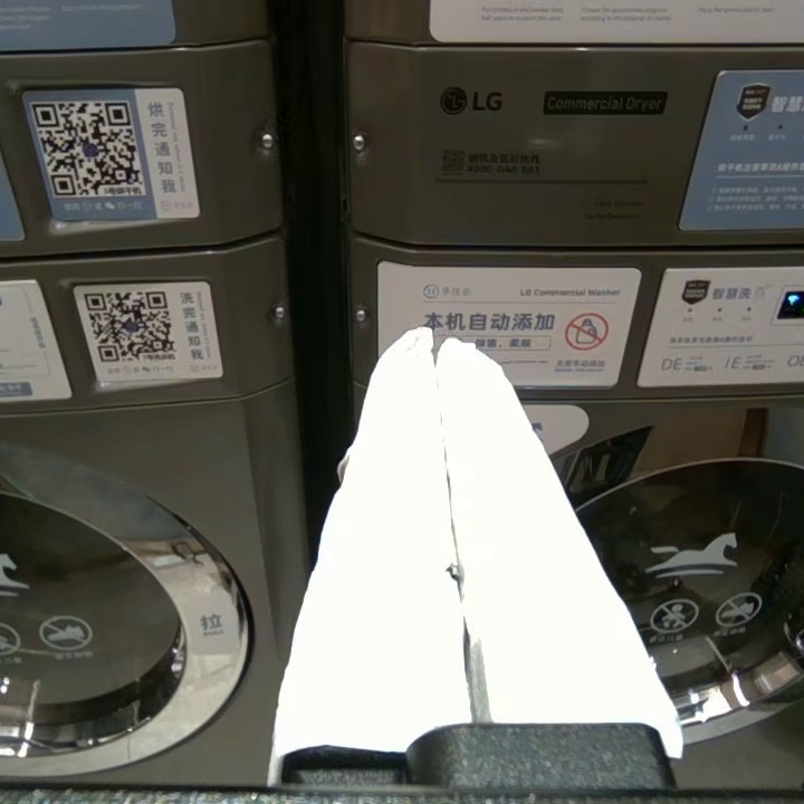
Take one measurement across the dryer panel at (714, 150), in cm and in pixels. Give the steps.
Actual size ~ 13.2 cm
Edges: (714, 48), (714, 245)
Size in pixels = 245 - 48 = 197 px
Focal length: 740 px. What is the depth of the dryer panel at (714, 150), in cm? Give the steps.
Depth = focal length * actual size / size in pixels = 740 * 13.2 / 197 = 49.6 cm
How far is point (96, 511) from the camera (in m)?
0.68
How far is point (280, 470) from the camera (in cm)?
68.7
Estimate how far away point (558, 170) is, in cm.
48.9
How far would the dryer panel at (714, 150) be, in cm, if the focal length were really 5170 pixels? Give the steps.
Depth = focal length * actual size / size in pixels = 5170 * 13.2 / 197 = 346.4 cm
